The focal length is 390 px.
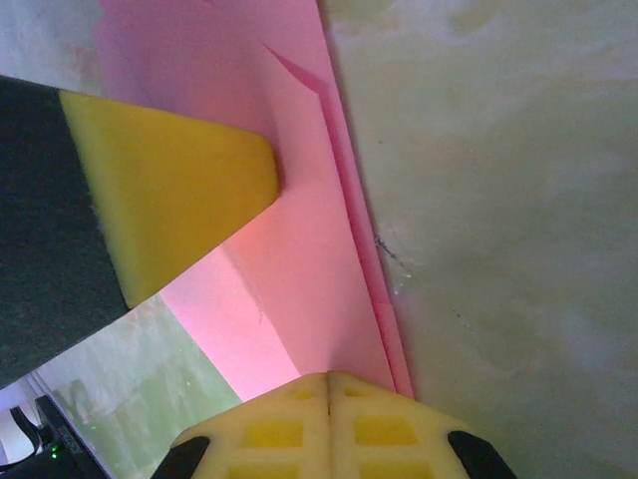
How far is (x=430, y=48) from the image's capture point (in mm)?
60

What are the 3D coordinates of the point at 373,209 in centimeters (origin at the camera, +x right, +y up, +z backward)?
(1.0, 0.6, -7.5)

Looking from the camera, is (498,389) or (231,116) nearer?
(498,389)

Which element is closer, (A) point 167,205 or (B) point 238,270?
(A) point 167,205

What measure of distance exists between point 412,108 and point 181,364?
133 millimetres

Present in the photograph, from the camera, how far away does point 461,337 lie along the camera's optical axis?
6.9 centimetres

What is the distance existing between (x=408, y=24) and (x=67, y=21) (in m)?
0.15

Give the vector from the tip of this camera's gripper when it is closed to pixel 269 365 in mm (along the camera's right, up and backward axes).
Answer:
(-17, 0, -18)

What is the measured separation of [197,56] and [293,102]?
3.5cm

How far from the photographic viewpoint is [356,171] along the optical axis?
75mm

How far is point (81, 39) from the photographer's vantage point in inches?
5.59

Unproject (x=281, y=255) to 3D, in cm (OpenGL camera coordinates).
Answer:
(-1.0, -0.4, -9.6)

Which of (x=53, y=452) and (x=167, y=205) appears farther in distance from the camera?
(x=53, y=452)

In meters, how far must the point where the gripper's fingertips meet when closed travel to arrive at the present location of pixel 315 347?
0.01

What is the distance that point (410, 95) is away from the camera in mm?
64

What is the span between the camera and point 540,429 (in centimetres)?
6.3

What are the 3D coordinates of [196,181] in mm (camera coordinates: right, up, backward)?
(-23, 11, -71)

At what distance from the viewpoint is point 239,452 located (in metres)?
0.06

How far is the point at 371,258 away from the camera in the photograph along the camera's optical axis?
0.255 feet

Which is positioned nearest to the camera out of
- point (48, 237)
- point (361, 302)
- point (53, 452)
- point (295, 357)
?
point (48, 237)

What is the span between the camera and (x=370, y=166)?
7.3 cm

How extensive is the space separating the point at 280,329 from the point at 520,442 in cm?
6.0

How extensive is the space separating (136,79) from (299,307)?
9.0 centimetres

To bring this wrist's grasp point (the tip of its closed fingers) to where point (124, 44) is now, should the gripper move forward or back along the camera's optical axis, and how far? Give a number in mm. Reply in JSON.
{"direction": "forward", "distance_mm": 29}

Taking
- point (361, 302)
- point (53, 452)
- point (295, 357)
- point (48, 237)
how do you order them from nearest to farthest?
point (48, 237), point (361, 302), point (295, 357), point (53, 452)

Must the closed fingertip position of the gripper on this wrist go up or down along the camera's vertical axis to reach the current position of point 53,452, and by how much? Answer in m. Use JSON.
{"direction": "down", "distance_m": 0.151}

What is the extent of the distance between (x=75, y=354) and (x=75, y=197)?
0.880 ft
